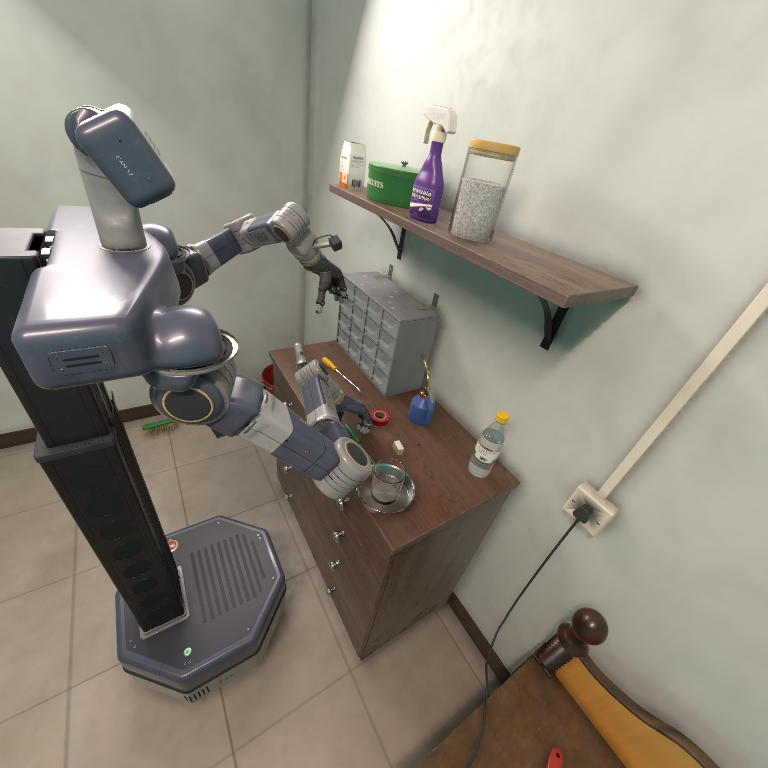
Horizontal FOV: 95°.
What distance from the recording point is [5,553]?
139.7 centimetres

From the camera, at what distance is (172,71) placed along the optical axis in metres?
1.34

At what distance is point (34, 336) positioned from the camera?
354 mm

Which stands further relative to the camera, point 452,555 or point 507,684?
point 452,555

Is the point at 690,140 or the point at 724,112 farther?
the point at 690,140

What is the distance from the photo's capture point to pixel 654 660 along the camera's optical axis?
2.652 ft

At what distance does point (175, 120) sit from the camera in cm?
142.4

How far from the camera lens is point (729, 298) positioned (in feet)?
1.90

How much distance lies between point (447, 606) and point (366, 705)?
466 millimetres

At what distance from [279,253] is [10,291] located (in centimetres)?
158.9

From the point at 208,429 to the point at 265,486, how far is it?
0.56 meters

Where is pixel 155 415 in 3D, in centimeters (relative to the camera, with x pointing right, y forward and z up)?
(-136.1, 209.5, -18.8)

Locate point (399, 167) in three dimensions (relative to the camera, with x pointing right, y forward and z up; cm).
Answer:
(4.3, 96.7, 59.5)

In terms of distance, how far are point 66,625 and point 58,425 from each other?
1.16 metres

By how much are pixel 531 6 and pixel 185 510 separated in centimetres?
207.7

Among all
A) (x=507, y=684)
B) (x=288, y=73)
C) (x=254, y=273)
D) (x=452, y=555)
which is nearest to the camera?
(x=507, y=684)

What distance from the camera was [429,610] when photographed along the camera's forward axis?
1.42 meters

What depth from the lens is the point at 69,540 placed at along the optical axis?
147.1cm

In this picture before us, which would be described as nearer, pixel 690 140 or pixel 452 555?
pixel 690 140

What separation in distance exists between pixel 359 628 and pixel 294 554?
0.52 m

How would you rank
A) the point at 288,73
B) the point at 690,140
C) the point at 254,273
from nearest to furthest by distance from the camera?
1. the point at 690,140
2. the point at 288,73
3. the point at 254,273

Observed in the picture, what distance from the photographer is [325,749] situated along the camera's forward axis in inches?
43.23

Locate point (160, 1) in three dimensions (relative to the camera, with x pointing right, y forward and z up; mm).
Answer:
(-783, 1233, 1341)
